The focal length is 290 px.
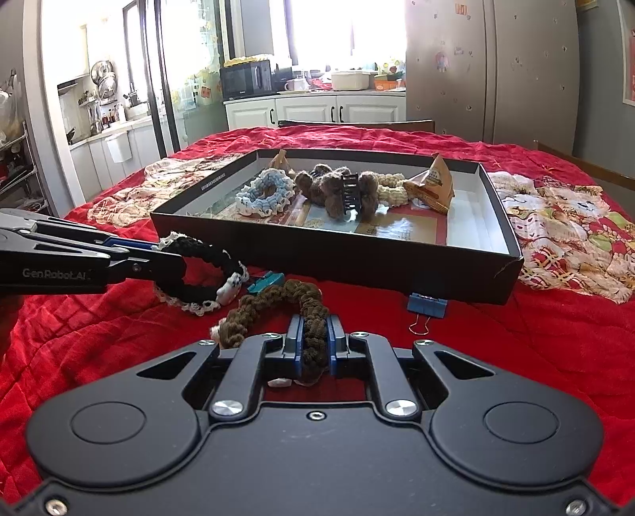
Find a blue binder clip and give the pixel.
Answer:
[427,306]

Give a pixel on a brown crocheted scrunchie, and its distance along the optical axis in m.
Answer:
(278, 298), 0.161 m

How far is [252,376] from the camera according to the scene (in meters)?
0.07

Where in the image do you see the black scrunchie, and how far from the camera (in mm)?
[206, 274], 228 mm

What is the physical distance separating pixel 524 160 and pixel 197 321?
588 millimetres

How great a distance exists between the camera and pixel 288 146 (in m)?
0.56

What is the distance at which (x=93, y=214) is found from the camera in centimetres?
38.3

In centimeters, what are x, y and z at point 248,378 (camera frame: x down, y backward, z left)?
(3.2, -6.7, 1.6)

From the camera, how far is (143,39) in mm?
1265

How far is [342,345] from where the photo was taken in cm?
9.9

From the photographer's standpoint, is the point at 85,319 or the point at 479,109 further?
the point at 479,109

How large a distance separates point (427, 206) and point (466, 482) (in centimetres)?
29.2

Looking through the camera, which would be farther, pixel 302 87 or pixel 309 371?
pixel 302 87

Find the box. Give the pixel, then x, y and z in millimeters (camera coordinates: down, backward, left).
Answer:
[318,266], at (12, -214, -2)

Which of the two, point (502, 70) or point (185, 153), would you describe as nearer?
point (185, 153)

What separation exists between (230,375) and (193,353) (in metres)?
0.02

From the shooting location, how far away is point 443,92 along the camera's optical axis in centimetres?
115.4

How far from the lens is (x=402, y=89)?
154.3cm

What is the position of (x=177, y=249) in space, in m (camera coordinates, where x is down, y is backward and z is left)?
(0.000, -0.183, 0.092)

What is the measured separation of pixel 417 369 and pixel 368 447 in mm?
42

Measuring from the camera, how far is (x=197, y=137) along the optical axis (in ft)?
6.44
